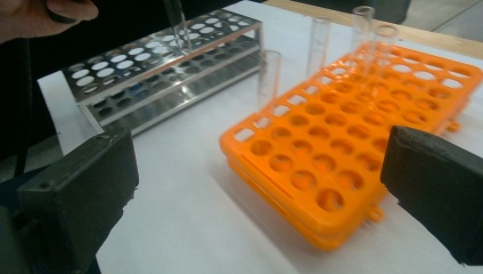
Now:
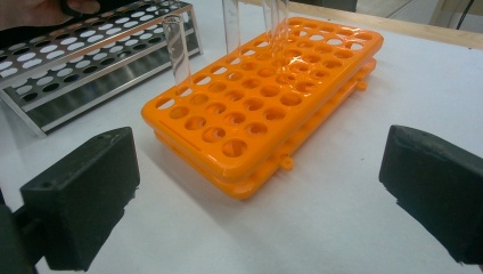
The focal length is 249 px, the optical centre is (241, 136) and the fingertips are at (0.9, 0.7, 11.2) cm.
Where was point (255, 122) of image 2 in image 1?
[348, 170]
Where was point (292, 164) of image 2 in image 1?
[380, 216]
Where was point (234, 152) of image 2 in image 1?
[324, 201]
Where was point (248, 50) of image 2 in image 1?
[324, 78]
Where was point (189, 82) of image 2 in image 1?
[266, 111]
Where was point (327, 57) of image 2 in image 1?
[420, 95]
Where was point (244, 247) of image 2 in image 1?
out of view
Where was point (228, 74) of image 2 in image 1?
[307, 106]
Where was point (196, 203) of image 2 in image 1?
[273, 245]
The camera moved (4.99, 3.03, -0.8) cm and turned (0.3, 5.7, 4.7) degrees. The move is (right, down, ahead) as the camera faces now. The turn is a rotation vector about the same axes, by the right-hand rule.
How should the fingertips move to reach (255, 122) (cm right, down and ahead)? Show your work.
Same point in image 1: (348, 170)
Lens distortion: small
Corrected for the turn = (348, 170) rotated by (-0.3, -5.7, -4.7) degrees = (322, 162)
Disparity in x = 322 - 255 = 67 px
Pixels from centre = 322 - 241 = 81 px
Depth = (focal length * move right - pixels from centre * move ahead) / disparity = (249 * 4.99 - 81 * (-0.8)) / 67 = (1242.51 - (-64.8)) / 67 = 1307.31 / 67 = 19.5 cm
Right of the camera = (x - centre x) * depth / focal length = (255 - 241) * 19.5 / 249 = 1.1 cm
Down from the camera = (y - centre y) * depth / focal length = (122 - 136) * 19.5 / 249 = -1.1 cm
Offset = (right, down, depth) - fingertips = (1.1, -1.1, 19.5) - (0.9, 0.7, 11.2) = (0.2, -1.8, 8.3) cm
Would the fingertips close on that exact spot? no
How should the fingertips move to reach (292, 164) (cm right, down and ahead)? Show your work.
Same point in image 1: (380, 216)
Lens distortion: small
Corrected for the turn = (380, 216) rotated by (-0.3, -5.7, -4.7) degrees = (355, 203)
Disparity in x = 355 - 292 = 63 px
Pixels from centre = 355 - 241 = 114 px
Depth = (focal length * move right - pixels from centre * move ahead) / disparity = (249 * 4.99 - 114 * (-0.8)) / 63 = (1242.51 - (-91.2)) / 63 = 1333.71 / 63 = 21.2 cm
Right of the camera = (x - centre x) * depth / focal length = (292 - 241) * 21.2 / 249 = 4.3 cm
Down from the camera = (y - centre y) * depth / focal length = (164 - 136) * 21.2 / 249 = 2.4 cm
Offset = (right, down, depth) - fingertips = (4.3, 2.4, 21.2) - (0.9, 0.7, 11.2) = (3.4, 1.7, 10.0) cm
Would the fingertips close on that exact spot? no
